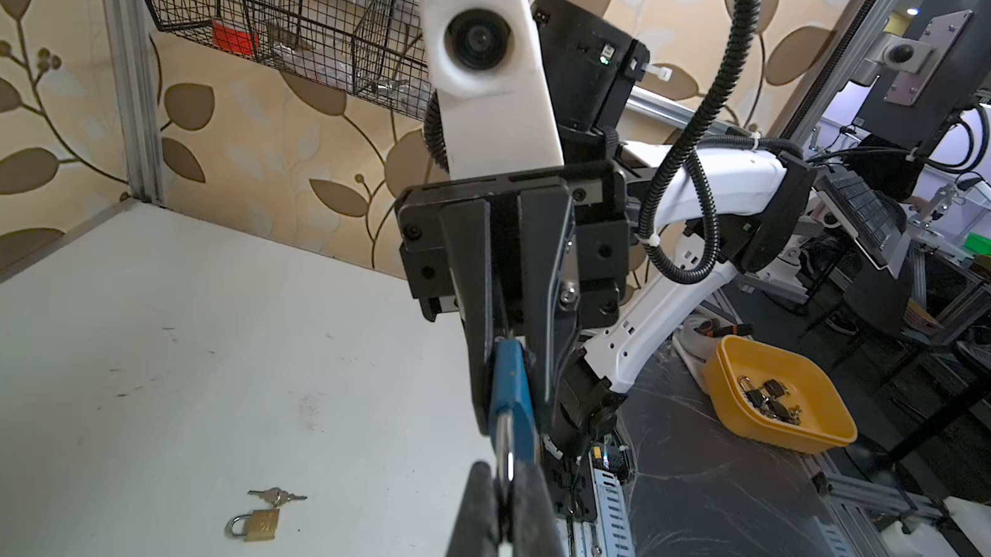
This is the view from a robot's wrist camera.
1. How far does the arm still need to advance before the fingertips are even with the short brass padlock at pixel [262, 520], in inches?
7.8 in
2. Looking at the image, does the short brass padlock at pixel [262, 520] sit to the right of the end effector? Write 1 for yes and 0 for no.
0
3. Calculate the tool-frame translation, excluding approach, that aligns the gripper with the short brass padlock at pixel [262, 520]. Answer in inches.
left by 9.5 in; down by 12.6 in
